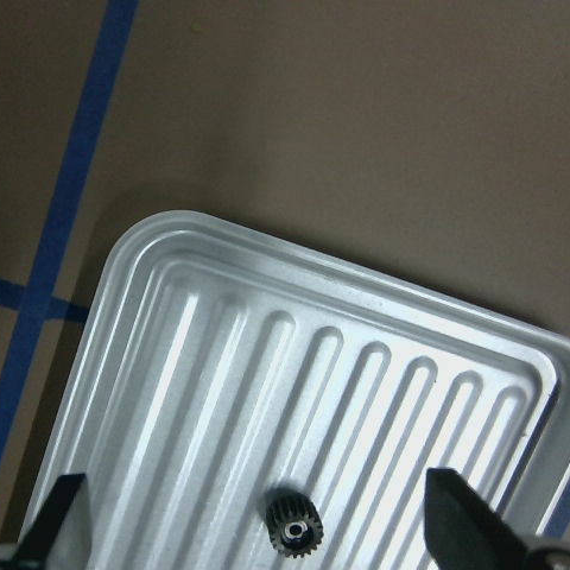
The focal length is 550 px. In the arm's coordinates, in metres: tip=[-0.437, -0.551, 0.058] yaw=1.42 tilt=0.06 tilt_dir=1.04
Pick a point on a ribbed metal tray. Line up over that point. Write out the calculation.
Ribbed metal tray: at (251, 362)
Where the gripper would land: (234, 412)
Error right in the picture: about 0.006 m
Error up in the picture: about 0.020 m
Picture right, in the arm's axes = (cos(yaw), sin(yaw)) = (cos(1.42), sin(1.42)) = (0.150, 0.989)
Picture up, in the arm's axes = (-sin(yaw), cos(yaw)) = (-0.989, 0.150)
Move = error right * picture right + error up * picture up = 0.006 * (0.150, 0.989) + 0.020 * (-0.989, 0.150) = (-0.019, 0.009) m
New position = tip + move = (-0.437, -0.551) + (-0.019, 0.009) = (-0.456, -0.542) m
Length of the move = sqrt((-0.019)^2 + 0.009^2) = 0.021 m
Lined up before the move (within 0.02 m)? 0.021 >= 0.02, so no
